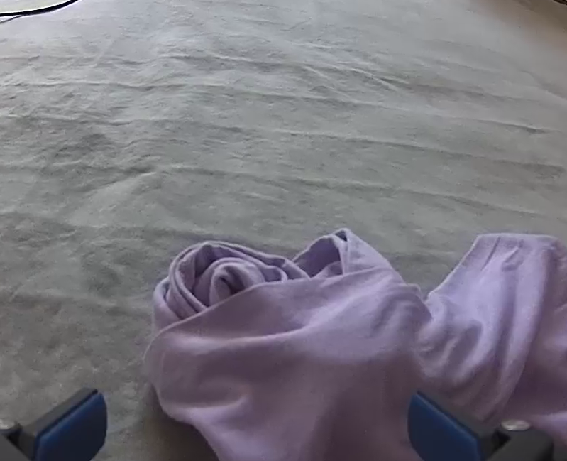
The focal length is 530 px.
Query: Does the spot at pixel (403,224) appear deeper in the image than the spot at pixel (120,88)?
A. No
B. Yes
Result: A
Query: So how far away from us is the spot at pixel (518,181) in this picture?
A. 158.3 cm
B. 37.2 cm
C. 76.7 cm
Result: B
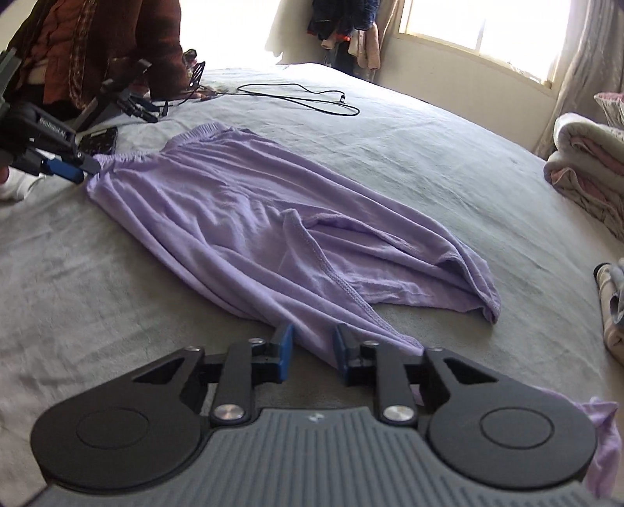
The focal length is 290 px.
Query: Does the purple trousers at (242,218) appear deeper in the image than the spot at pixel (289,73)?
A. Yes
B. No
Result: B
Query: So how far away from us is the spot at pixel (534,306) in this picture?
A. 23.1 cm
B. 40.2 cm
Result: A
